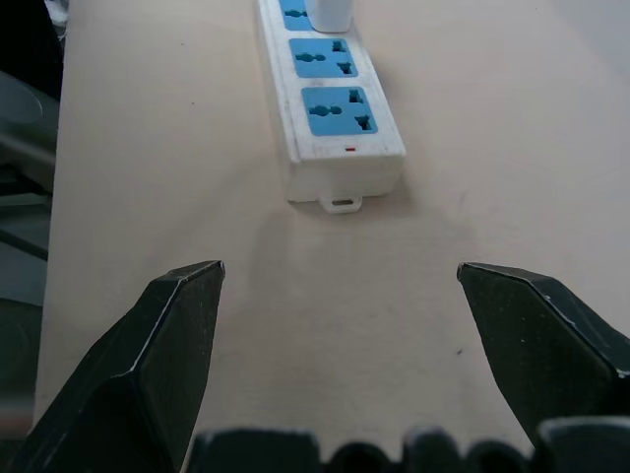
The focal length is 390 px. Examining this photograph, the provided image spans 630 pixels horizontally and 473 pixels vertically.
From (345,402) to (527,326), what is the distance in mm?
98

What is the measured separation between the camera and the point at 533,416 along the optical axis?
7.3cm

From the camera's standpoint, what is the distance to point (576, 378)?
0.206 feet

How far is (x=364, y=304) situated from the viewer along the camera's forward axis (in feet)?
0.588

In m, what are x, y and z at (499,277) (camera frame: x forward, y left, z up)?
(0.085, -0.042, -0.009)

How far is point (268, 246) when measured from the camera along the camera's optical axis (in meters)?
0.191

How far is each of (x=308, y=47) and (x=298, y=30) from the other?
0.69 inches

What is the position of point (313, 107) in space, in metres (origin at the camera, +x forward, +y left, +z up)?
(0.196, -0.002, 0.065)

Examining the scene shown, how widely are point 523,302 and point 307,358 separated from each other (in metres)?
0.103

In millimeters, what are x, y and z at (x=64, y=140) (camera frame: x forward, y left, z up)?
(211, 134, 53)

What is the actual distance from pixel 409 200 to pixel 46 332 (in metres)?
0.183

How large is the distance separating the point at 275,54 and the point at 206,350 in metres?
0.178

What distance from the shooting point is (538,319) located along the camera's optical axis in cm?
7.1

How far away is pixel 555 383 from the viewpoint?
0.220ft

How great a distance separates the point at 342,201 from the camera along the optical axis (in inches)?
8.24

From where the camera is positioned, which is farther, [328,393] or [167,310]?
[328,393]

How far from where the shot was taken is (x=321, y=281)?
184 mm

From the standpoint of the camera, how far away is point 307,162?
17.7 cm

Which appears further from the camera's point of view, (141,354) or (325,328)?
(325,328)

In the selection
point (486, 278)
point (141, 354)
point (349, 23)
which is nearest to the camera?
point (141, 354)

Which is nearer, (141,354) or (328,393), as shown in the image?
(141,354)

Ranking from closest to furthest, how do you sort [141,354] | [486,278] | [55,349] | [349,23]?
[141,354], [486,278], [55,349], [349,23]

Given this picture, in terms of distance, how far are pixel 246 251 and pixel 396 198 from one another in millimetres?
89
